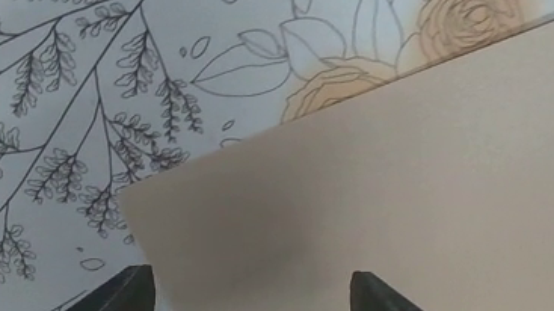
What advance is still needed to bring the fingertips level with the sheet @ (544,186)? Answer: 1.3 in
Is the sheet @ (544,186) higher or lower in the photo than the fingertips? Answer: higher
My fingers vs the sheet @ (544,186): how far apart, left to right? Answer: right by 3.3 in
